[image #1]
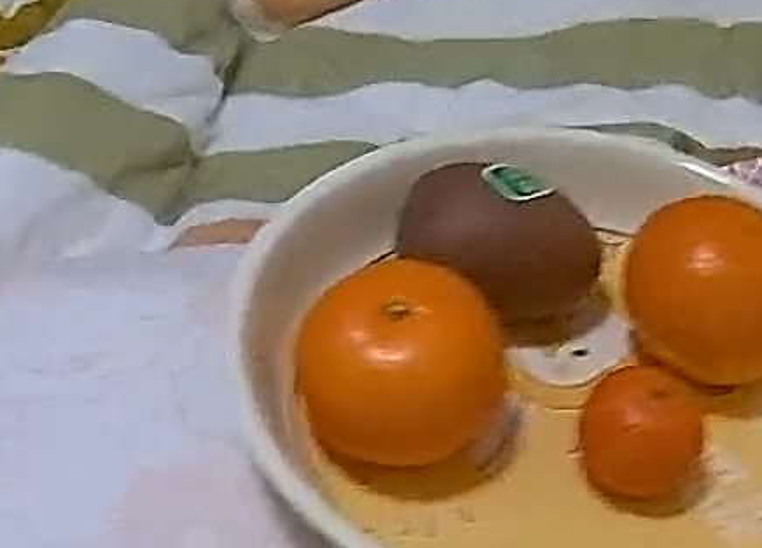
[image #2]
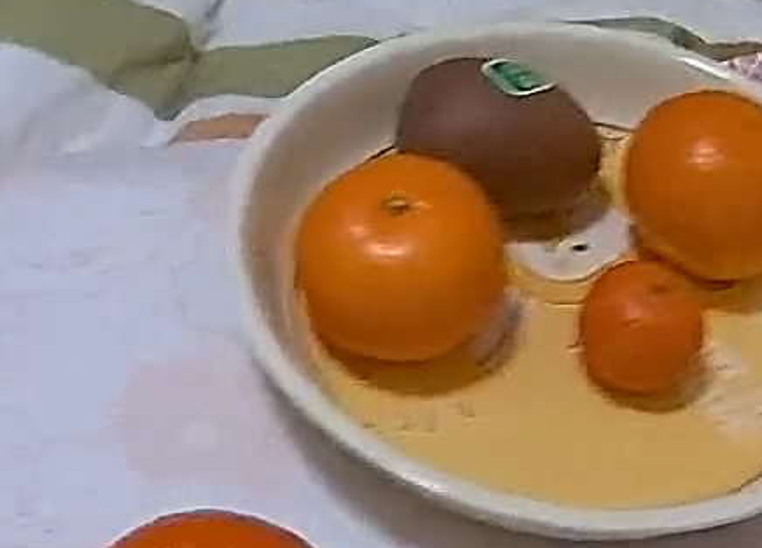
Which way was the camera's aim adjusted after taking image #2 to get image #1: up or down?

up

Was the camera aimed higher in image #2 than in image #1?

no

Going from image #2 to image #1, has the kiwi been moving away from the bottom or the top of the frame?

the top

